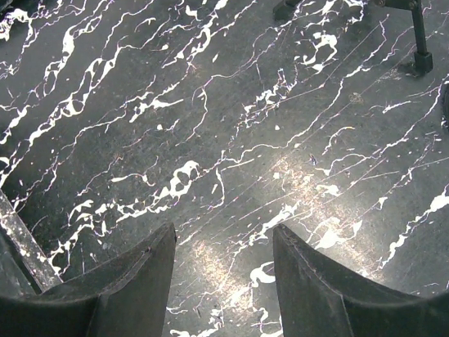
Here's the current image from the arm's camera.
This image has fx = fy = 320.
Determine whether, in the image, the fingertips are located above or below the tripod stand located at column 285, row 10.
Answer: below
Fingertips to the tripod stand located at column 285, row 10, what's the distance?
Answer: 10.7 inches
